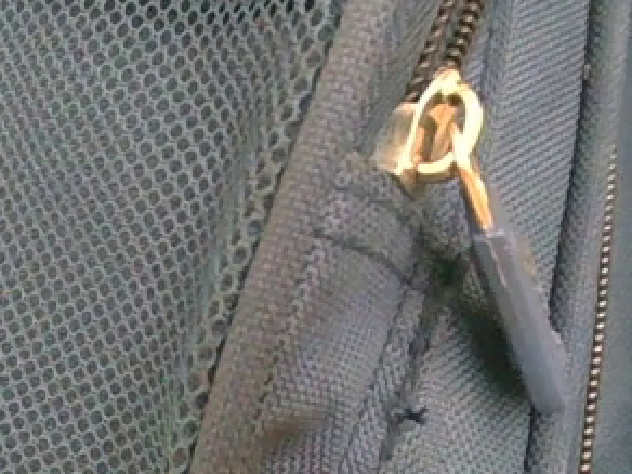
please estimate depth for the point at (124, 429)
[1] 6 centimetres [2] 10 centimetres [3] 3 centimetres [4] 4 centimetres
2
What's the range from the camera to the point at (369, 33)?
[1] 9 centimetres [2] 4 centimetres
1
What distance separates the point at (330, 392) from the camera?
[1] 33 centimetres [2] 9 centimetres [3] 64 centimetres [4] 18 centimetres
2
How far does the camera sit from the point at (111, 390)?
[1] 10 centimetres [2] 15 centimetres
1
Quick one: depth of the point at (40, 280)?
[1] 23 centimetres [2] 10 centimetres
2
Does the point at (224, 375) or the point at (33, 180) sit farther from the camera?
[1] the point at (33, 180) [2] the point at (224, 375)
1
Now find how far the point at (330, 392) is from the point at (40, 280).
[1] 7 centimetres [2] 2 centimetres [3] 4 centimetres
3
